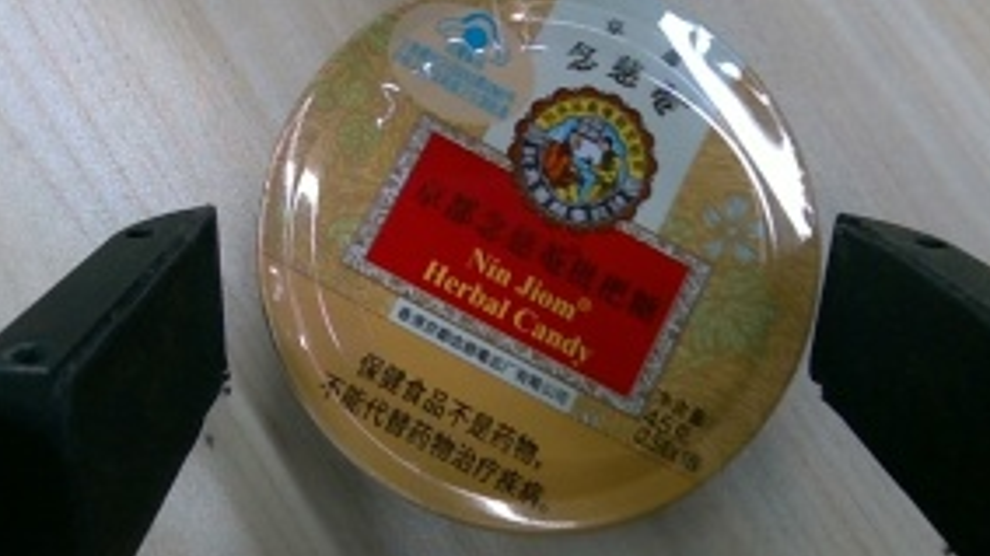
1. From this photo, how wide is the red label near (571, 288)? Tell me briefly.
Around 14 mm across.
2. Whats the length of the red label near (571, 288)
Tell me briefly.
I'd guess 37 mm.
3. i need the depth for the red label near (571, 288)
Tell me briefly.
Estimated at 95 mm.
